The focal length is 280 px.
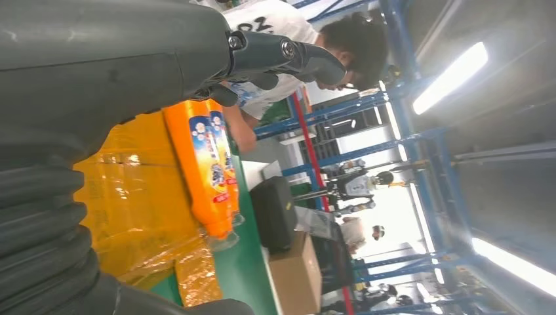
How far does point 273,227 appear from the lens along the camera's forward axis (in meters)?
0.936

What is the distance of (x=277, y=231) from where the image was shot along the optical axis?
93.5 centimetres

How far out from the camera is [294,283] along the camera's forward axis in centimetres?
92.5

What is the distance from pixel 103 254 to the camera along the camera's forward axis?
0.334 m

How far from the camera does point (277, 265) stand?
0.925 meters
